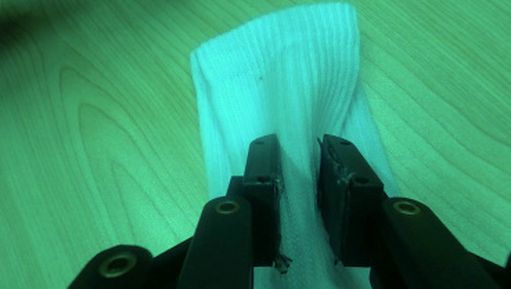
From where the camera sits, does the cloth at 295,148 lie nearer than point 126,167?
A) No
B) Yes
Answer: B
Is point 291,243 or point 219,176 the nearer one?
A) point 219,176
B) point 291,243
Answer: B
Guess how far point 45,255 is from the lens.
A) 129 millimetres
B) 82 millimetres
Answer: A
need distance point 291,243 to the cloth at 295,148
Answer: 29 millimetres
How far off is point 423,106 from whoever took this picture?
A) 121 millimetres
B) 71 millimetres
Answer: A
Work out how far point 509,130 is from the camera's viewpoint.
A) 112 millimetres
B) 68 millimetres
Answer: A
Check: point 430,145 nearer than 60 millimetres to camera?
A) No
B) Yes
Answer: A
